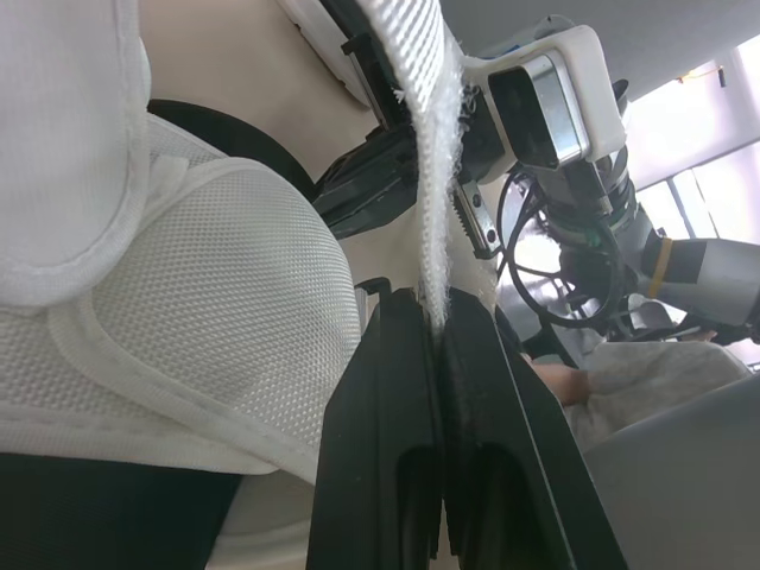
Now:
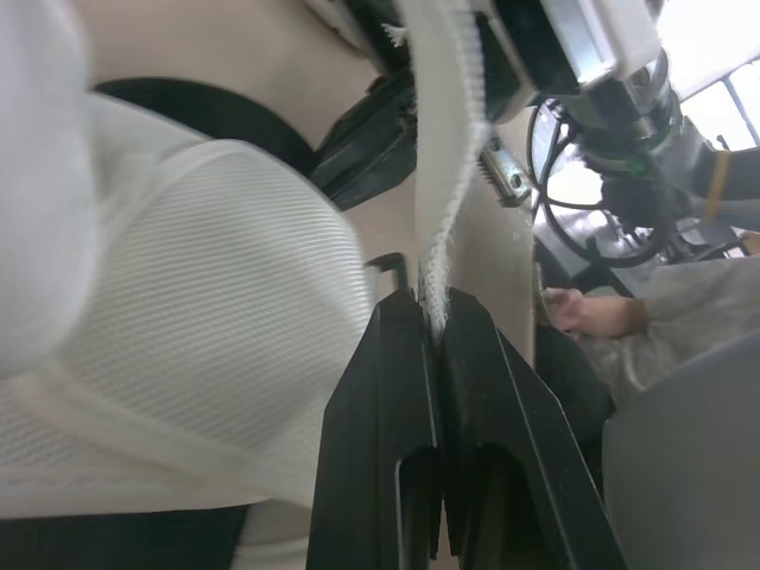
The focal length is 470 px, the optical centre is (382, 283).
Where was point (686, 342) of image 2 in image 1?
[622, 416]
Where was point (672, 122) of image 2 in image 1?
[627, 207]
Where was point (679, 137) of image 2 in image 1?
[633, 220]
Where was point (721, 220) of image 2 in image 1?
[663, 299]
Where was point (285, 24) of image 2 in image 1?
[296, 68]
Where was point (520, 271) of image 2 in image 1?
hidden
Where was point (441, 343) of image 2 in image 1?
on the gripper
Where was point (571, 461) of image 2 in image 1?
on the gripper
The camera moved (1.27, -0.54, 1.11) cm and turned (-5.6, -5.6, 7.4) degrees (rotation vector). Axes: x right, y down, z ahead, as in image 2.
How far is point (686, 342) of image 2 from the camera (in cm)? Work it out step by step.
In image 1: (622, 416)
Lens distortion: small
Without the rotation = (622, 416) rotated by (5.6, 5.6, -7.4) degrees = (691, 338)
Disparity in x = 691 - 686 = 5 px, too small to triangulate
Depth by eye ≈ 90.2 cm
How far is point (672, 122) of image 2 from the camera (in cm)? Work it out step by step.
In image 1: (627, 207)
Lens distortion: small
Without the rotation = (627, 207) rotated by (5.6, 5.6, -7.4) degrees = (680, 116)
Disparity in x = 680 - 672 = 8 px, too small to triangulate
Depth by eye ≈ 29.2 cm
